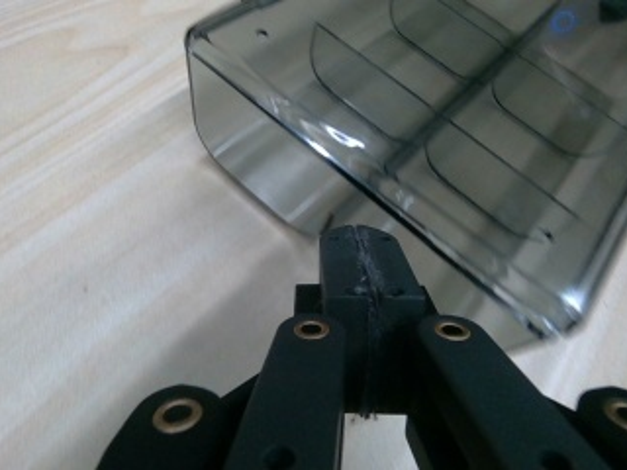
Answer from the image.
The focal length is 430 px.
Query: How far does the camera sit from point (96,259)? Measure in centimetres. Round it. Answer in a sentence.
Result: The camera is separated from point (96,259) by 13 centimetres.
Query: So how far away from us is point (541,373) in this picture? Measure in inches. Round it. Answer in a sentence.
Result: The camera is separated from point (541,373) by 6 inches.
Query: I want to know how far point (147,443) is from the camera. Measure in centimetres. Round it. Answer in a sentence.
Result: The estimated depth of point (147,443) from the camera is 5 centimetres.
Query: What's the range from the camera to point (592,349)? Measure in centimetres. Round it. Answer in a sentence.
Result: Point (592,349) appears at a camera distance of 15 centimetres.
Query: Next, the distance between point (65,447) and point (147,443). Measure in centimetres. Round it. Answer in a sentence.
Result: The actual distance between point (65,447) and point (147,443) is close to 8 centimetres.
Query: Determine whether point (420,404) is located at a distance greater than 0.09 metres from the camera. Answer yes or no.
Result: no
